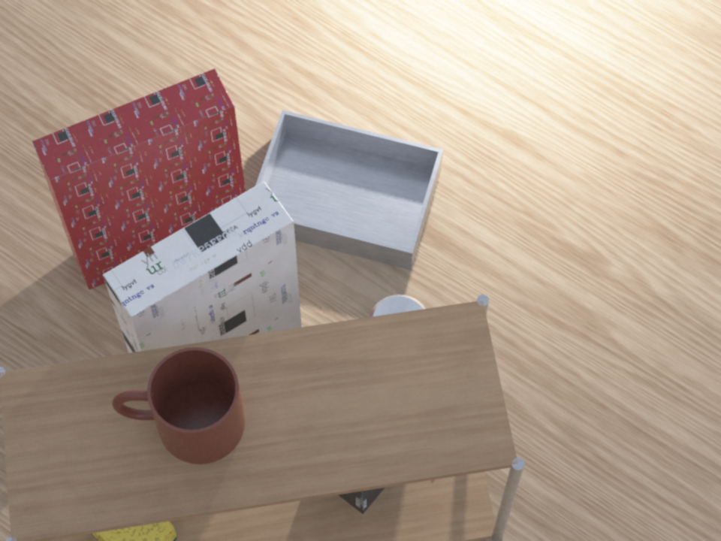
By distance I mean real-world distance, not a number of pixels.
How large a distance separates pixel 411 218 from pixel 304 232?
0.433 feet

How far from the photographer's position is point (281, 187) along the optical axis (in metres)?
1.918

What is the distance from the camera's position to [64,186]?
5.401 ft

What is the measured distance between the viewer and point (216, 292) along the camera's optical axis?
5.227ft

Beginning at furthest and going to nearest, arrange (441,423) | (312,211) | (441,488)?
(312,211), (441,488), (441,423)

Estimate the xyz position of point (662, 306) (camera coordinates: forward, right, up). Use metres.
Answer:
(1.857, 0.348, -0.041)

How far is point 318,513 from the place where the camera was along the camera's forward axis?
1.742 meters

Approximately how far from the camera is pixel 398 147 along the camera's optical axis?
6.264ft

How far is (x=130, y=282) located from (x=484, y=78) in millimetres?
635

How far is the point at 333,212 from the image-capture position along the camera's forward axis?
6.248 ft

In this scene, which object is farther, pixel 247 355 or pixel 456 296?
pixel 456 296

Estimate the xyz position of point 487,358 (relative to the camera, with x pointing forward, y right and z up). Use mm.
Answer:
(1561, 123, -85)

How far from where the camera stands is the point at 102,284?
186.7 centimetres

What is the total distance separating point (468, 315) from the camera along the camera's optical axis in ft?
5.184

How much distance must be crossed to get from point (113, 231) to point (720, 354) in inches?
27.48

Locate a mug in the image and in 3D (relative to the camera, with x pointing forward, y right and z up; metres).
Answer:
[191,404], at (1.535, -0.161, -0.128)

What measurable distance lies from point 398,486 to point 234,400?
14.31 inches

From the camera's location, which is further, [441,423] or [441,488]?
[441,488]
